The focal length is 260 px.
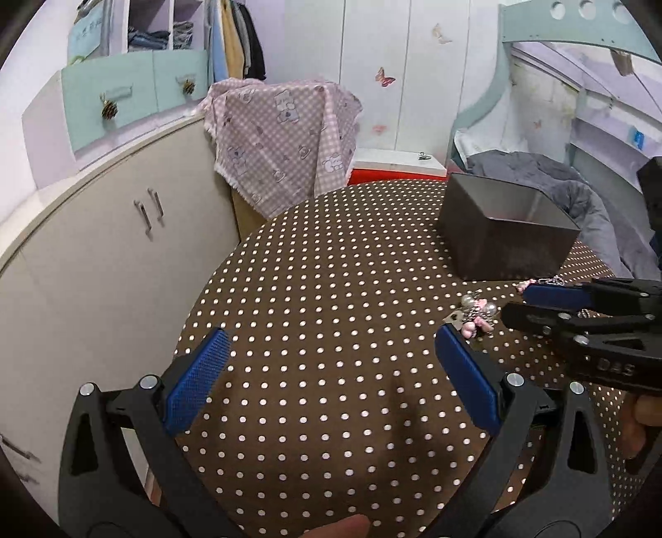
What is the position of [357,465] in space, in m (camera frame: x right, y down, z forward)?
(0.013, 0.111, 0.101)

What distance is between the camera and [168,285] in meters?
0.68

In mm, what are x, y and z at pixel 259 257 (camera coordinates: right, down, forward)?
(-68, 1, 230)

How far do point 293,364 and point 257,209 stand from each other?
99.7cm

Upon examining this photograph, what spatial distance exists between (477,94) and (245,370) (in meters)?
1.88

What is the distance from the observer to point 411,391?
0.14 meters

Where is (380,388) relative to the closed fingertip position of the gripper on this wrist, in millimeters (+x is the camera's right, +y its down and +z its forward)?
(29, 46, 9)

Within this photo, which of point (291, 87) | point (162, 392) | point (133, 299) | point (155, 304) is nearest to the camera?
point (162, 392)

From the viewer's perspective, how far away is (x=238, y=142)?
895mm

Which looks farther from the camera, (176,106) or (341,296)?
(176,106)

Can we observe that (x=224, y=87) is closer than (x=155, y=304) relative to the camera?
No

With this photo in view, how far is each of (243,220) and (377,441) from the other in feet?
3.81

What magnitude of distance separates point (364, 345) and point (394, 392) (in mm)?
39

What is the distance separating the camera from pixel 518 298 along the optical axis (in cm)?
19.3

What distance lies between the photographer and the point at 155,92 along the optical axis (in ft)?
1.83

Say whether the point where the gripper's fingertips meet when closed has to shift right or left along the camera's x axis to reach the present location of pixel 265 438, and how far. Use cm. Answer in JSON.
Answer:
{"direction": "left", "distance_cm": 3.7}

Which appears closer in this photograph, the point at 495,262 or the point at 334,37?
the point at 495,262

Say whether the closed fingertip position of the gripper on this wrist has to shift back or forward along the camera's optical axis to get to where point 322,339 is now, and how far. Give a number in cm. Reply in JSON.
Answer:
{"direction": "forward", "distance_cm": 3.7}

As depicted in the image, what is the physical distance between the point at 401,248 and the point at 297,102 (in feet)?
2.61

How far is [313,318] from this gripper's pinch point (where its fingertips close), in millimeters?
53

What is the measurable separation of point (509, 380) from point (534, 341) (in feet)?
0.49

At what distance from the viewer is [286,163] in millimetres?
929

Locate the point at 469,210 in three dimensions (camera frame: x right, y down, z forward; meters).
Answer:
(0.119, -0.040, 0.197)

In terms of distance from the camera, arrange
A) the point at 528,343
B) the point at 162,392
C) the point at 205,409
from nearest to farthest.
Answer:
1. the point at 162,392
2. the point at 205,409
3. the point at 528,343

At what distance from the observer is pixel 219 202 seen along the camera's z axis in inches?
39.35

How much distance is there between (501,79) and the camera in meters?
1.11

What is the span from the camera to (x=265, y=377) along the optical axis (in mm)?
143
